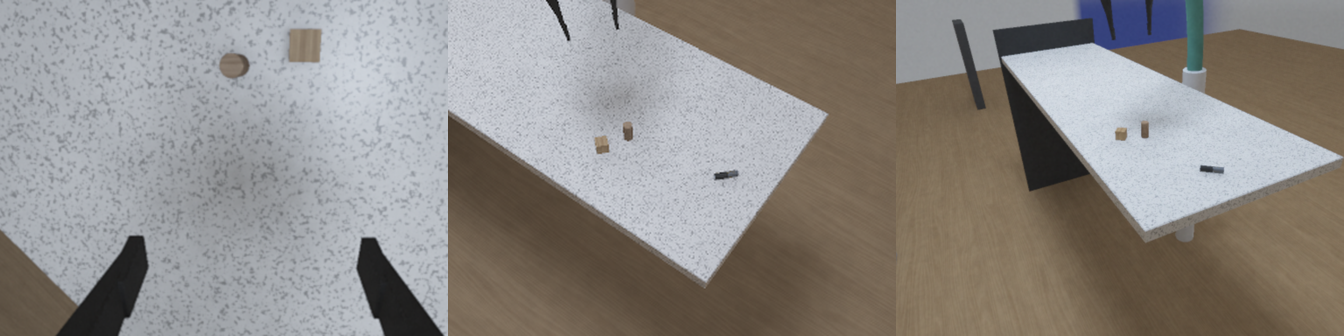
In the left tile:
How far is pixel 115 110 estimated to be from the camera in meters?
0.41

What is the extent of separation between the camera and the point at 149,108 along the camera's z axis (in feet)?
1.30

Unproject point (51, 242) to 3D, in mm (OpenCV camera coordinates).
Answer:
(-194, 87, 462)

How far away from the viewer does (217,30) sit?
366 millimetres

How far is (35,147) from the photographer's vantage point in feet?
1.42

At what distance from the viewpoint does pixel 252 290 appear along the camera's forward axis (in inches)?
16.84

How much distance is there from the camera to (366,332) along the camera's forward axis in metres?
0.41

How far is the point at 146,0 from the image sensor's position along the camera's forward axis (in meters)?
0.37

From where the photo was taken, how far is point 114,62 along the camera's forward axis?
15.46 inches

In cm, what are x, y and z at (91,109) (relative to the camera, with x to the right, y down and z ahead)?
(-13.0, -5.7, 41.0)

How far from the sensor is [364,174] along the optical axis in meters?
0.37
